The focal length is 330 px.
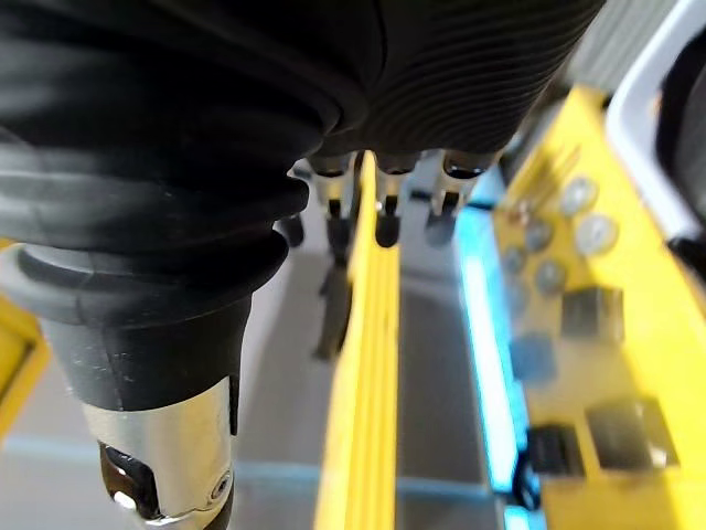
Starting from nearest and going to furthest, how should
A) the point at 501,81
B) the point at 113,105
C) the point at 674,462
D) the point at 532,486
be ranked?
the point at 113,105 → the point at 501,81 → the point at 674,462 → the point at 532,486

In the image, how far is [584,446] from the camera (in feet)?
2.027

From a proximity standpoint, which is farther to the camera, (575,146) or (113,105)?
(575,146)

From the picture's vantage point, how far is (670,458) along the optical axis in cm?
47.2

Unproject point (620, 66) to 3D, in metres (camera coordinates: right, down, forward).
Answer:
(0.753, -0.587, 0.918)

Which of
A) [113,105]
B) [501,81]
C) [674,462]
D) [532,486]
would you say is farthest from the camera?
[532,486]

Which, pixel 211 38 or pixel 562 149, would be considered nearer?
pixel 211 38

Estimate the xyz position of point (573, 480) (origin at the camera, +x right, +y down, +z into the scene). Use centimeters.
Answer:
(42.2, 37.1, 63.1)

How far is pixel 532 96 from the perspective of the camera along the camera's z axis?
0.247ft

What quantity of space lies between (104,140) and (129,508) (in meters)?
0.092

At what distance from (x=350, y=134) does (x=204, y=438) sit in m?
0.088

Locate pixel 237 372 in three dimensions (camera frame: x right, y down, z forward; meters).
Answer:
(-0.028, 0.024, 0.089)

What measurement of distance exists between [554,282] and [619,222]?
0.175 m

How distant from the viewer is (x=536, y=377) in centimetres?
76.6

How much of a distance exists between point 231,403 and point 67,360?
0.130 ft

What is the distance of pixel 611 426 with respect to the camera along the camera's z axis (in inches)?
22.44

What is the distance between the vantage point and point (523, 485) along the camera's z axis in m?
0.762

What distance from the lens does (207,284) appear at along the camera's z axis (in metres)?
0.062

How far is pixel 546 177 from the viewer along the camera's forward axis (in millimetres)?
832

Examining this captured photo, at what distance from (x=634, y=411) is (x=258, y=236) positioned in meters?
0.699

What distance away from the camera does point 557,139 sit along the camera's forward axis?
2.667 ft

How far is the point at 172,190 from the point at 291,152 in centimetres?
2.2

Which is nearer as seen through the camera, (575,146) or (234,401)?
(234,401)
